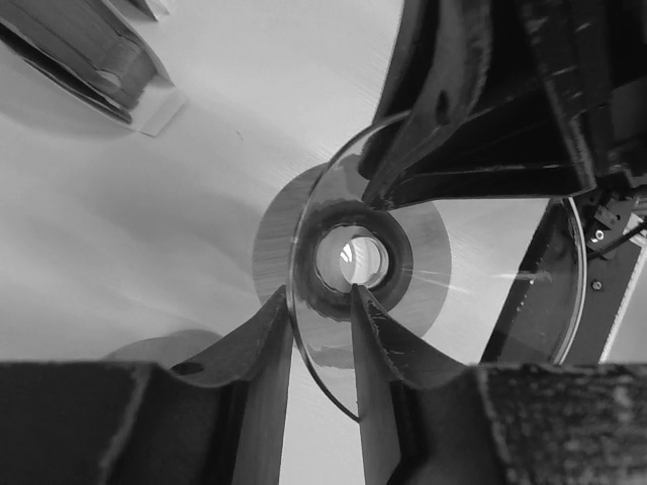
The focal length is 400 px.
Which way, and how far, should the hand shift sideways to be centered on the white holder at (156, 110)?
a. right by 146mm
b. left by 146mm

b

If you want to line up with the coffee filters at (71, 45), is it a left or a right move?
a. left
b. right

a

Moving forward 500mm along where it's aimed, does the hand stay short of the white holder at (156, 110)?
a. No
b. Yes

a

